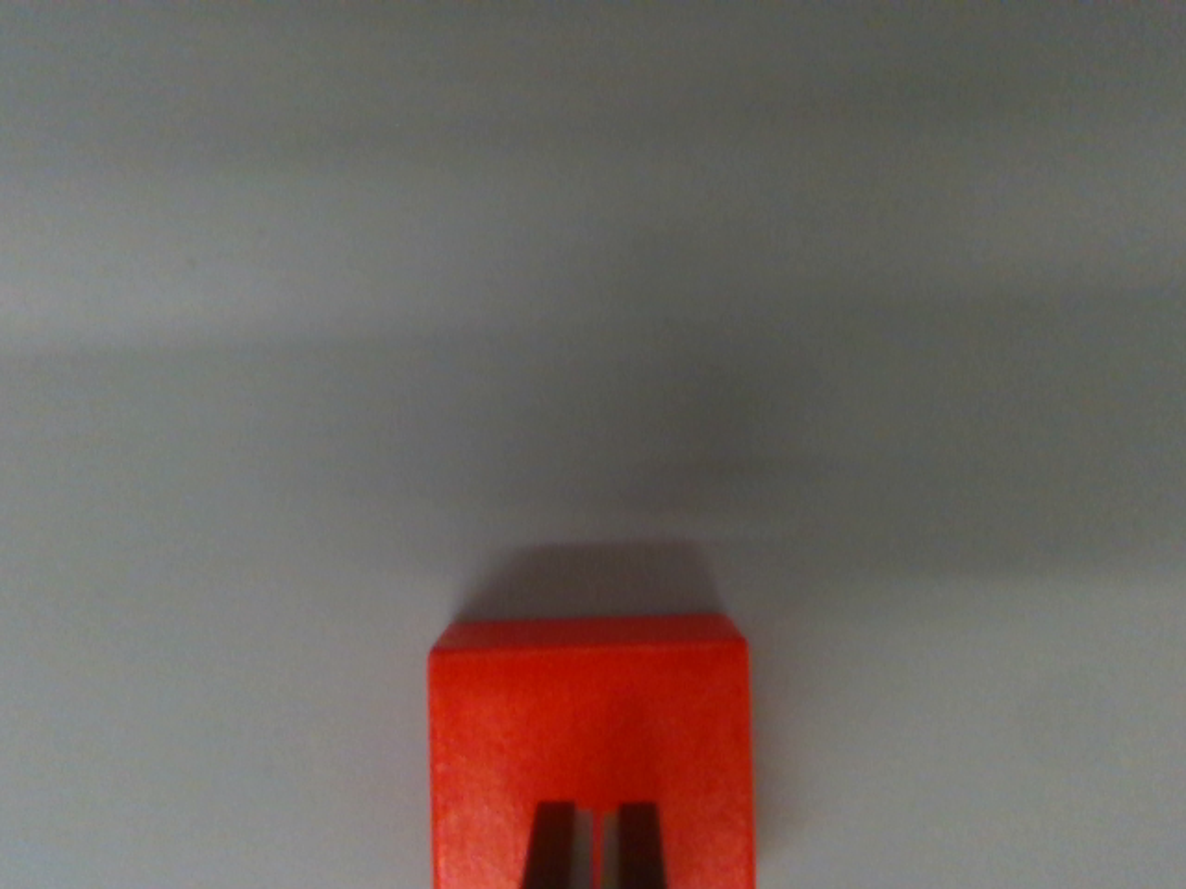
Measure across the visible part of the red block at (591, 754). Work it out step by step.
True size ≈ 4.4 cm
Opposite edges: (430, 758), (749, 751)
Apparent size = √((749 - 430)² + (758 - 751)²) = 319 px
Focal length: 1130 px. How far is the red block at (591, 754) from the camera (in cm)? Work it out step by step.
Distance from the camera = focal length × true size / apparent size = 1130 × 4.4 / 319 = 15.6 cm
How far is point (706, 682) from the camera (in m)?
0.15
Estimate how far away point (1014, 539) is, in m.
0.17
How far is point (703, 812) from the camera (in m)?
0.15
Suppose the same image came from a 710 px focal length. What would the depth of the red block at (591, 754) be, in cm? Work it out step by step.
Distance from the camera = focal length × true size / apparent size = 710 × 4.4 / 319 = 9.8 cm
